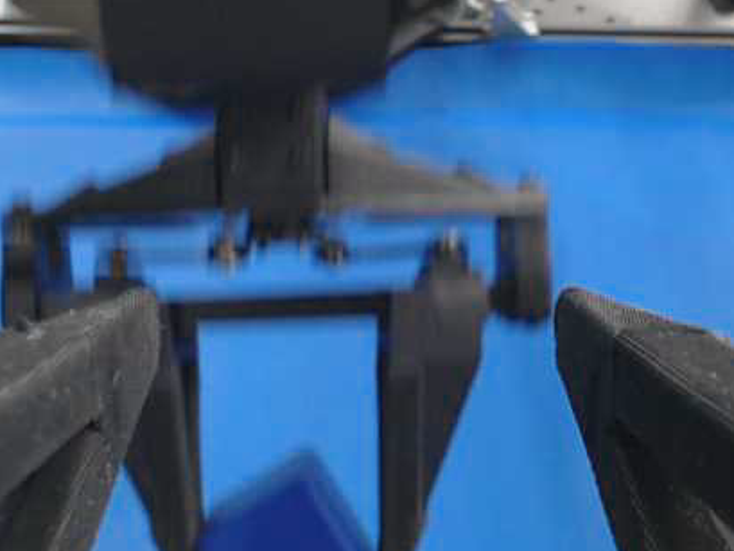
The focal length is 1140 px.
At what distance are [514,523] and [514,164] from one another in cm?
20.9

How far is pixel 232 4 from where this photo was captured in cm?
22.0

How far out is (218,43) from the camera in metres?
0.224

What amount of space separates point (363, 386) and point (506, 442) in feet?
0.214

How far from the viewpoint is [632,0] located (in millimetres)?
699

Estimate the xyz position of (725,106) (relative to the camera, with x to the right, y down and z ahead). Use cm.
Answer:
(19.7, -9.3, 63.2)

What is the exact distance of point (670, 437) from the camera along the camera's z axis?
0.393ft

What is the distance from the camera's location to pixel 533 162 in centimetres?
59.4

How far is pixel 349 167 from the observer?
0.910ft

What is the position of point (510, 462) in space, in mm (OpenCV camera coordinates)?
(59, 77, 471)

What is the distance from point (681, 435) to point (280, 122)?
0.165 metres

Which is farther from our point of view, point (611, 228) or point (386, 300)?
point (611, 228)

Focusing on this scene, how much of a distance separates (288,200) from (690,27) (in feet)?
1.506

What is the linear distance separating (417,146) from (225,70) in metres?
0.373

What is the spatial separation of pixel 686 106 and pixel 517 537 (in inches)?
11.45

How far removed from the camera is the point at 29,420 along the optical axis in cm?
11.9

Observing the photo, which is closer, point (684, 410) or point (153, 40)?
point (684, 410)

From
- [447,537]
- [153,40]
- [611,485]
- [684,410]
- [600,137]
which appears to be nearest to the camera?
[684,410]

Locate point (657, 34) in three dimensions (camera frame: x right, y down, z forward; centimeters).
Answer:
(16.6, -13.7, 65.4)

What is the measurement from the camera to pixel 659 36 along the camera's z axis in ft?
2.122

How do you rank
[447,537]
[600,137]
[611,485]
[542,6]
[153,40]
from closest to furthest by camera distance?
[611,485] < [153,40] < [447,537] < [600,137] < [542,6]

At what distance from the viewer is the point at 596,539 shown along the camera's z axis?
1.474 ft

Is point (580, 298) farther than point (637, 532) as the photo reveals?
Yes
